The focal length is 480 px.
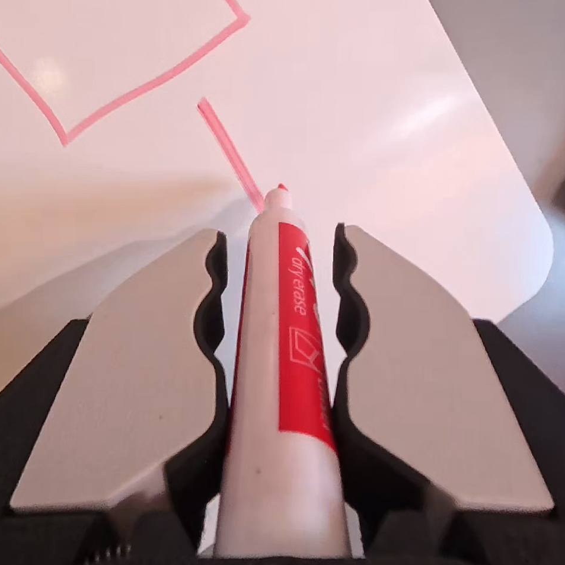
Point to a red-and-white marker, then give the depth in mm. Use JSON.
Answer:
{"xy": [282, 361], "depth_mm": 82}

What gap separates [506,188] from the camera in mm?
187

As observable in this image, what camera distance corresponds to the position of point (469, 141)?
0.18m

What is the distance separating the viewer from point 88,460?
6.8 cm

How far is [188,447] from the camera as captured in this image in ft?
0.23

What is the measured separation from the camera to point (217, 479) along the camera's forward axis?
0.248 feet

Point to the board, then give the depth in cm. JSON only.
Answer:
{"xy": [377, 111], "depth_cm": 17.2}

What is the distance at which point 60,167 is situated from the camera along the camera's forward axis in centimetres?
15.6

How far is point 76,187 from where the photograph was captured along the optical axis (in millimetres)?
158

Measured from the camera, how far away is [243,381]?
8.2cm
